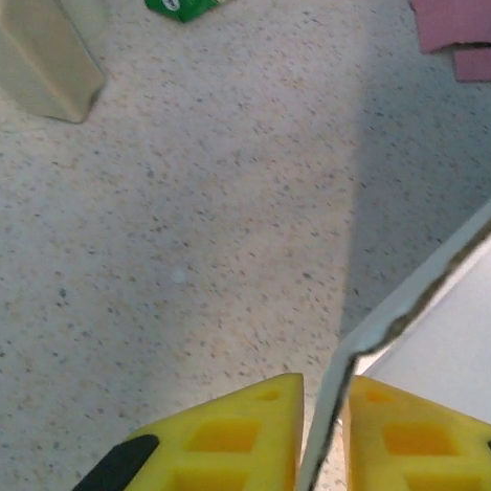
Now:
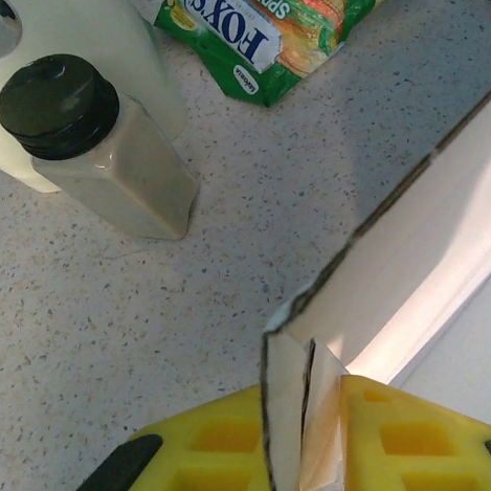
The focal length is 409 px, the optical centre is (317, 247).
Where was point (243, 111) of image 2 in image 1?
[160, 24]
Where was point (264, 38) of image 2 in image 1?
out of view
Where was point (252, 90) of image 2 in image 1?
[173, 7]
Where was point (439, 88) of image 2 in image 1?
[341, 31]
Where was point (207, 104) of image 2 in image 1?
[129, 13]
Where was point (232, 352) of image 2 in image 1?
[109, 223]
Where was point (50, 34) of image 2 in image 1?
out of view
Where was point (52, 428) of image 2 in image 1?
out of view
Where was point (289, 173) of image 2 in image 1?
[192, 81]
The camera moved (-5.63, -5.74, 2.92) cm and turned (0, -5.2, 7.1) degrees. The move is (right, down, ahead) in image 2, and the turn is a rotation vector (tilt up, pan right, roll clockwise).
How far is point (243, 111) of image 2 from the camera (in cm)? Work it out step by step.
In image 1: (160, 24)
Lens distortion: small
Corrected for the turn = (160, 24) rotated by (0, 5.2, -7.1) degrees = (176, 49)
Parallax in x = 176 - 243 = -67 px
Pixels from centre = 176 - 317 = -141 px
Depth = (focal length * move right - pixels from centre * move ahead) / parallax = (409 * (-5.63) - (-141) * 2.92) / (-67) = (-2302.67 - (-411.72)) / (-67) = -1890.95 / (-67) = 28.2 cm
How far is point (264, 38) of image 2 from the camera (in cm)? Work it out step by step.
In image 1: out of view, so can't triangulate
Depth by eye ~ 26.8 cm
